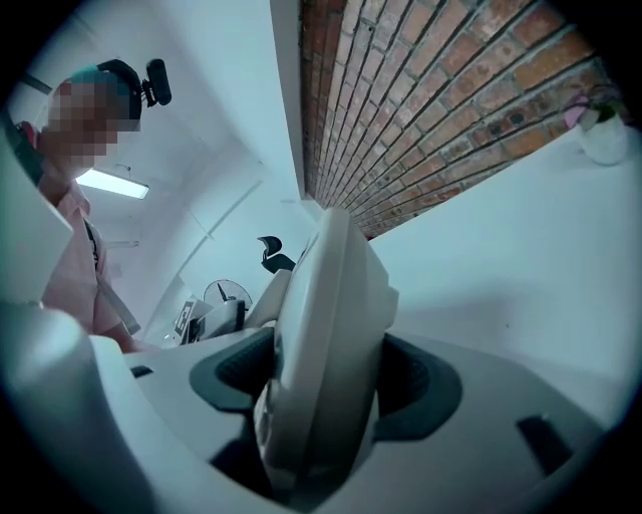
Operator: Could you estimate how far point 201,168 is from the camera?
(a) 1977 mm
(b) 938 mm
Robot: (a) 1977 mm
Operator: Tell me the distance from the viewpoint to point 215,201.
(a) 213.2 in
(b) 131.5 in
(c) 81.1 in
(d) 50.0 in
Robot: (c) 81.1 in
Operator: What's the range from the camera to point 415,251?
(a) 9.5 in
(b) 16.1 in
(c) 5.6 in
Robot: (a) 9.5 in
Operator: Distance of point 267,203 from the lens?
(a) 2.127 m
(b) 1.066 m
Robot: (a) 2.127 m
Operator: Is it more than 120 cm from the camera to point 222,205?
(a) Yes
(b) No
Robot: (a) Yes
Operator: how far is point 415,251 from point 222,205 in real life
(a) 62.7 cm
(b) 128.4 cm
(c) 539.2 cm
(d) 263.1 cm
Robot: (d) 263.1 cm
